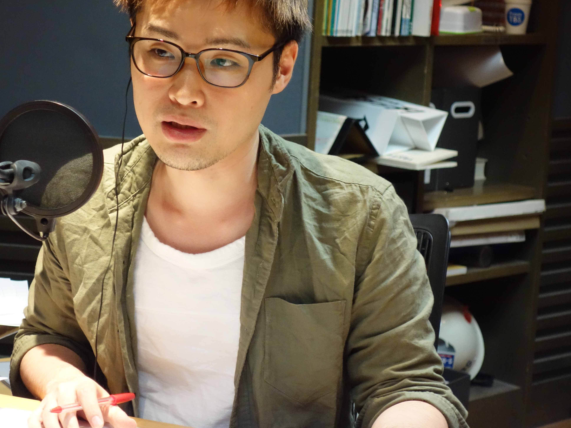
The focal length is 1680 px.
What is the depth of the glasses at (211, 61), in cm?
169.5
